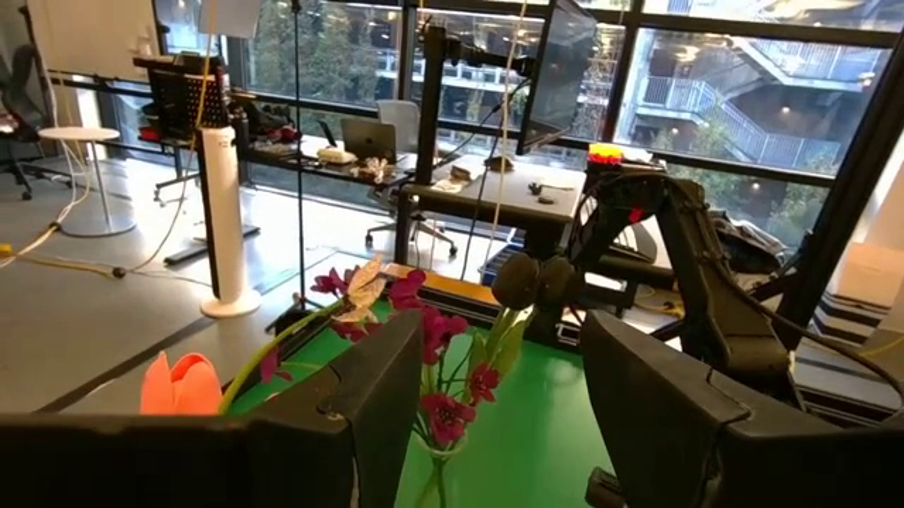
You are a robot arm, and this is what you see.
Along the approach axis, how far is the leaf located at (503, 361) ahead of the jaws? 227 mm
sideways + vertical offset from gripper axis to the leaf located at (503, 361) Right: 28 mm, then down: 152 mm
